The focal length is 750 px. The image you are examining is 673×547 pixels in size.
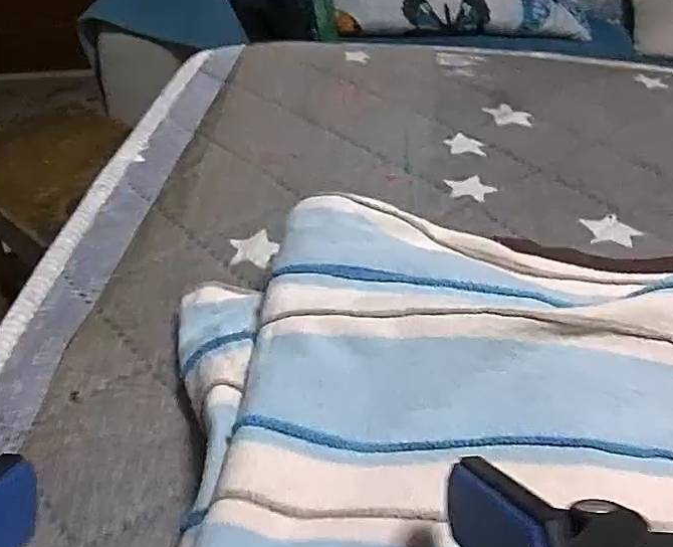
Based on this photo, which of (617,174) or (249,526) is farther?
(617,174)

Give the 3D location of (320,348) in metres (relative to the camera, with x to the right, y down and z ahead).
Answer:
(-0.004, 0.021, 0.207)

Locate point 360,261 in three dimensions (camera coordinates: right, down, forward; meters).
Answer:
(0.007, -0.004, 0.235)

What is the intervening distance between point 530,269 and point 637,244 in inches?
4.25

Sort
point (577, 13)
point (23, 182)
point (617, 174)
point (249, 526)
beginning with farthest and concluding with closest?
point (577, 13), point (23, 182), point (617, 174), point (249, 526)

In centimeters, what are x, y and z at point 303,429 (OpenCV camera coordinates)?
(-0.8, 3.9, 18.7)

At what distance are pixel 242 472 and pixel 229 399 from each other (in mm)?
31

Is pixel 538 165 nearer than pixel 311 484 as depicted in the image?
No

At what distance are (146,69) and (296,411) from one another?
1.063 meters

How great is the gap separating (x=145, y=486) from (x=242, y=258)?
119 millimetres

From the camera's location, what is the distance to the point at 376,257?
0.237m

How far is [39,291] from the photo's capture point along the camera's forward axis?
27.1cm

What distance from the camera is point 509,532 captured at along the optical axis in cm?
10.9

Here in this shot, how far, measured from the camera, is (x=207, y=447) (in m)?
0.210

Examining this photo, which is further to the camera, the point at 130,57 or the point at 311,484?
the point at 130,57

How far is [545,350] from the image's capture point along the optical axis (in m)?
0.202

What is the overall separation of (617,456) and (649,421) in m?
0.016

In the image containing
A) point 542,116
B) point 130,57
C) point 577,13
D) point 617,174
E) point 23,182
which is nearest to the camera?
point 617,174

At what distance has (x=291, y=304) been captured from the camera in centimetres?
22.3

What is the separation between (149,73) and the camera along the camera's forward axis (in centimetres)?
114.8

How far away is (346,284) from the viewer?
9.01 inches

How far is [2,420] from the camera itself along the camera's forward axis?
0.215m

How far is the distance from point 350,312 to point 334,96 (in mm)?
245
